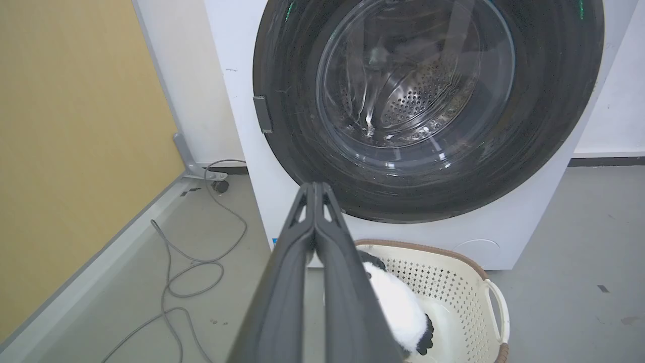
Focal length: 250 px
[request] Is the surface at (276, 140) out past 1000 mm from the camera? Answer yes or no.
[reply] no
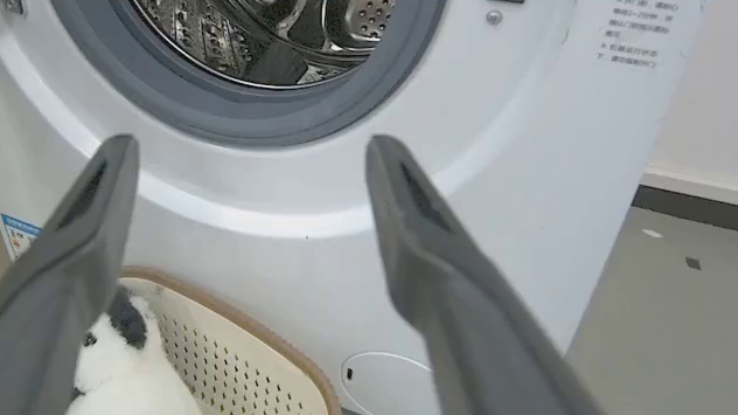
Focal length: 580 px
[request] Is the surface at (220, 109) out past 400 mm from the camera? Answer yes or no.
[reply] yes
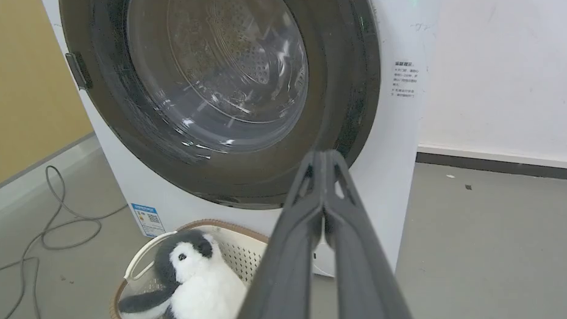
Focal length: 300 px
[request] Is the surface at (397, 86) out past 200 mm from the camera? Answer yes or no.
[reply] yes
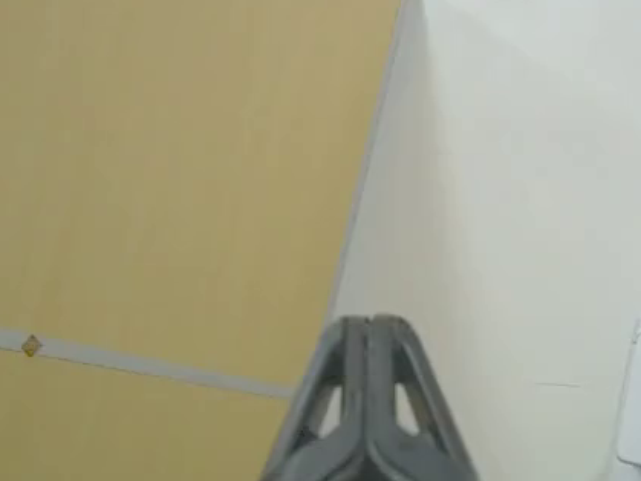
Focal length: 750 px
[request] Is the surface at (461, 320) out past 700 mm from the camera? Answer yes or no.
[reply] yes
